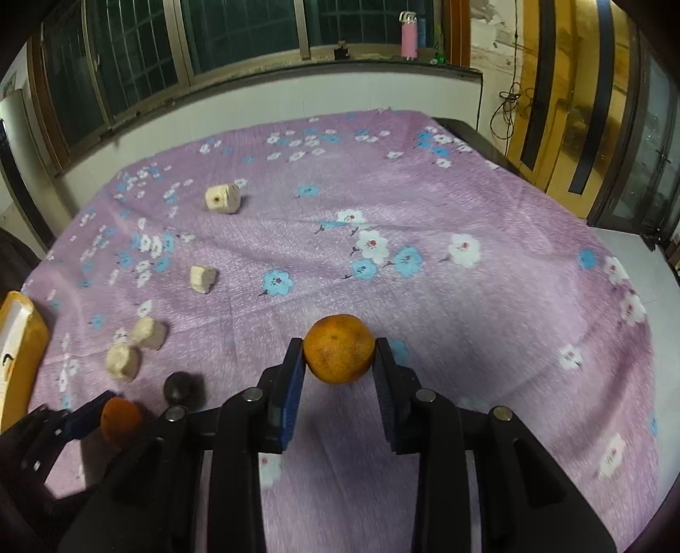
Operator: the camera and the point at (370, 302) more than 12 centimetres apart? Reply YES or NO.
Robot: YES.
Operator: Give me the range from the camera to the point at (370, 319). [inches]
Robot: 6.2 inches.
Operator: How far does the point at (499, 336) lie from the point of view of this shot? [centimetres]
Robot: 13.0 centimetres.
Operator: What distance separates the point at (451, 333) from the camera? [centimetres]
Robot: 14.1 centimetres.
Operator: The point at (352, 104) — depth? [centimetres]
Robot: 90.6 centimetres.
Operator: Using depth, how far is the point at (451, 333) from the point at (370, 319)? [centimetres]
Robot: 5.0 centimetres.
